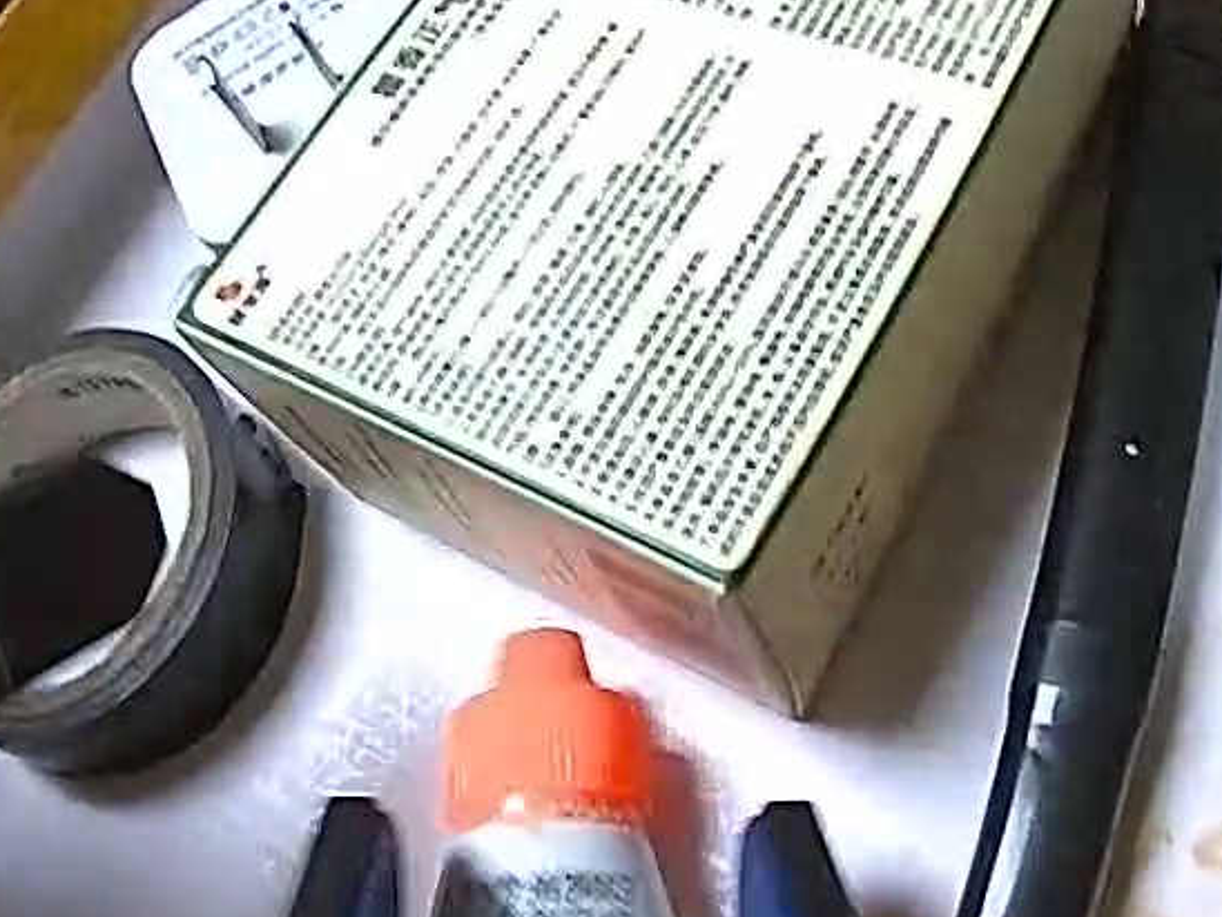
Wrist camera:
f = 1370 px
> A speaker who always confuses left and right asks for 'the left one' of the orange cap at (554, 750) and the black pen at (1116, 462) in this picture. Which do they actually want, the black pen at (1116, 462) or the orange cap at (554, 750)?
the black pen
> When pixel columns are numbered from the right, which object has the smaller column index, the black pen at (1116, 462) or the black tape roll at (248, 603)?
the black pen
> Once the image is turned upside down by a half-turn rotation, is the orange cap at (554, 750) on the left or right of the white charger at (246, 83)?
left
